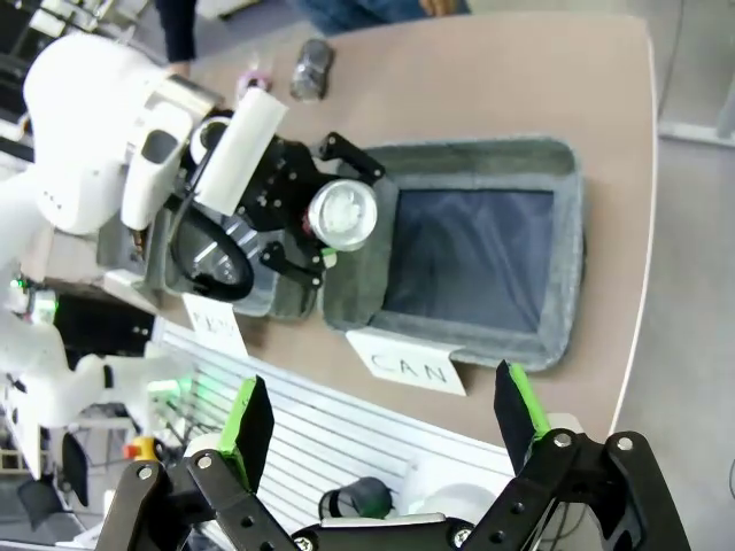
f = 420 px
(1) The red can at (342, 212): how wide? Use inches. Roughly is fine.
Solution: Around 2in across.
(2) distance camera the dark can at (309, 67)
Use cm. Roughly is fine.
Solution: Close to 65cm.
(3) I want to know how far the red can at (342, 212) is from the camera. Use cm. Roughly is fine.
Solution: I'd say 30cm.
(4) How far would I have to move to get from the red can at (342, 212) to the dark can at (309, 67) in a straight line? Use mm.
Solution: They're about 483mm apart.
